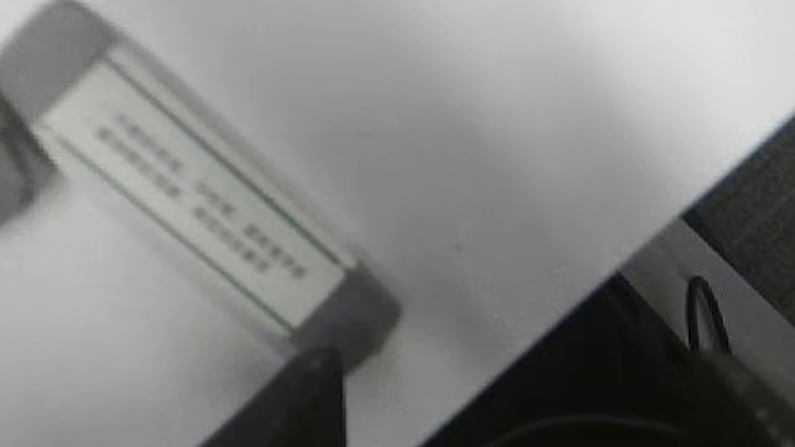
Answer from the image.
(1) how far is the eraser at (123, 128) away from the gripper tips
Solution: 0.068 m
